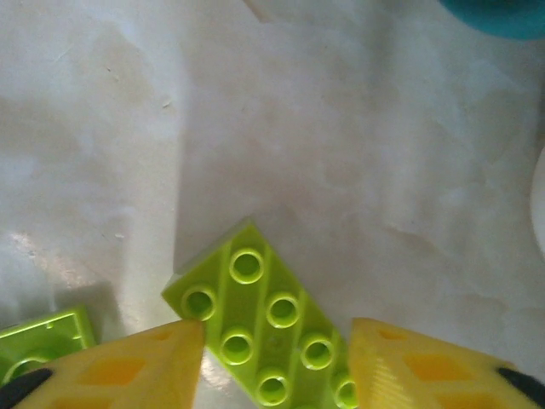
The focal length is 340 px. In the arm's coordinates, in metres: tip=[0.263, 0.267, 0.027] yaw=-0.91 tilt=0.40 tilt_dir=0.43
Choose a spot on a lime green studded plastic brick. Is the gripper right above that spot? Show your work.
Lime green studded plastic brick: pixel (271, 336)
Where the gripper would land: (274, 334)
Offset right in the picture ≈ -0.001 m
Offset up in the picture ≈ 0.000 m
Picture right, in the arm's axes = (cos(yaw), sin(yaw)) = (cos(-0.91), sin(-0.91)) = (0.614, -0.790)
Picture up, in the arm's axes = (-sin(yaw), cos(yaw)) = (0.790, 0.614)
Move = offset right × picture right + offset up × picture up = -0.001 × (0.614, -0.790) + 0.000 × (0.790, 0.614) = (-0.001, 0.001) m
New position = tip + move = (0.263, 0.267) + (-0.001, 0.001) = (0.262, 0.268) m
Length of the move = √((-0.001)² + 0.001²) = 0.001 m
Lined up (within 0.02 m)? 0.001 < 0.02, so yes
